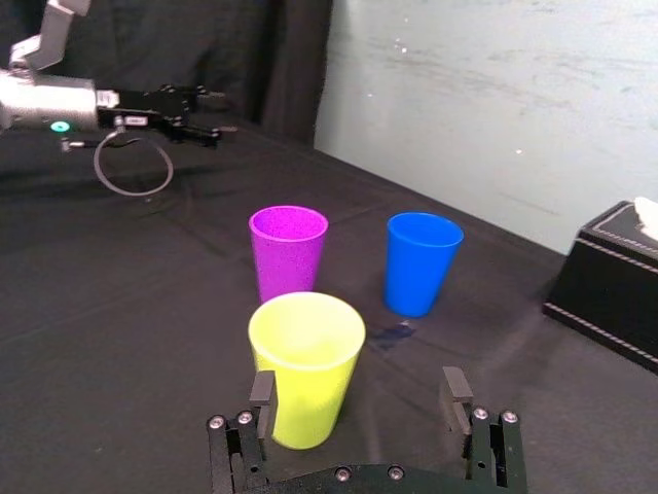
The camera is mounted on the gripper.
[request] Locate the purple cup and estimate the distance from the camera (centimeters).
[reply] x=289, y=248, 31.4 centimetres
[request] Which is further off, the blue cup or the spot at pixel x=92, y=230?
[reply] The spot at pixel x=92, y=230 lies farther out.
[request] How far back from the lens is the black tissue box (centimeters)?
[reply] Roughly 34.5 centimetres.
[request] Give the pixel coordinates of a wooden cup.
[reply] I'd need a view that shows the wooden cup, and this one doesn't.
